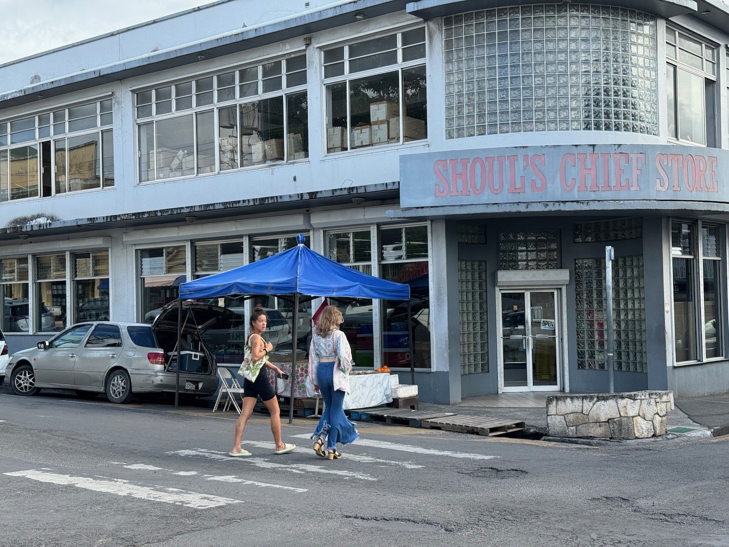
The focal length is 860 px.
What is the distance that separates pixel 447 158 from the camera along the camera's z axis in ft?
47.9

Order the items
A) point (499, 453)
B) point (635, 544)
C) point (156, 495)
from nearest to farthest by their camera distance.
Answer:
1. point (635, 544)
2. point (156, 495)
3. point (499, 453)

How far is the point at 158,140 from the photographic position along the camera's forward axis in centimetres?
2047

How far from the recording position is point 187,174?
65.2ft

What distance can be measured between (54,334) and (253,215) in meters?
7.80

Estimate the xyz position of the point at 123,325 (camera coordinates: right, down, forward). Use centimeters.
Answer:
(-441, 94, 1567)

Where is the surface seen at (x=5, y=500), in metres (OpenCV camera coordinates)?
(-3.12, 1.97, 7.45)

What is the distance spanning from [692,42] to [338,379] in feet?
39.9

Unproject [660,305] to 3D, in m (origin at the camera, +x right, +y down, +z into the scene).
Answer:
(5.36, 0.57, 15.52)

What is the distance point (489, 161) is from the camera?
567 inches

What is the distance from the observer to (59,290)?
23.0 metres

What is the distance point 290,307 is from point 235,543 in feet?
38.5

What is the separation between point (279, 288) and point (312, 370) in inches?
130

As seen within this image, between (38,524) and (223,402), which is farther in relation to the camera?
(223,402)

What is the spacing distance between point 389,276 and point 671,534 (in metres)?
10.5

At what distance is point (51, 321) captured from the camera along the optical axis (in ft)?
75.6

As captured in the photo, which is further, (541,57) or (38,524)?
(541,57)

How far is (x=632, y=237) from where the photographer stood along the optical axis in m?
16.1

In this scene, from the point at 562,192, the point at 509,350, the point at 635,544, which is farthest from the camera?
the point at 509,350

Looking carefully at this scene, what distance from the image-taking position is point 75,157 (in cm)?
2223

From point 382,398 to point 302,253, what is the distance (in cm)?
272

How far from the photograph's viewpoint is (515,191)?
14.3 meters

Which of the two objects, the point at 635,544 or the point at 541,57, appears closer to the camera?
the point at 635,544
